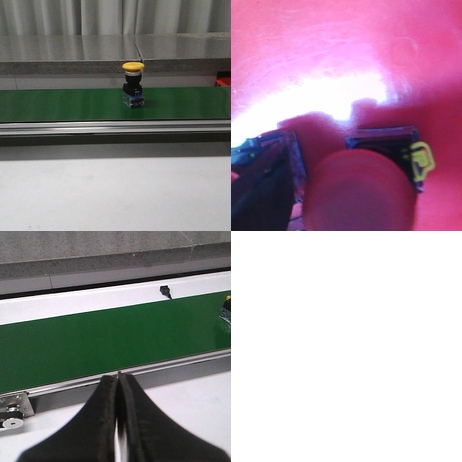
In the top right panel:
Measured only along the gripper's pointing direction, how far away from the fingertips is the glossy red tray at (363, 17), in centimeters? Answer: 8.9 centimeters
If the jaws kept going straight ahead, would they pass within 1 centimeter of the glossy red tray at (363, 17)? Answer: no
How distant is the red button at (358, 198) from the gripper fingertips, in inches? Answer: 0.5 inches
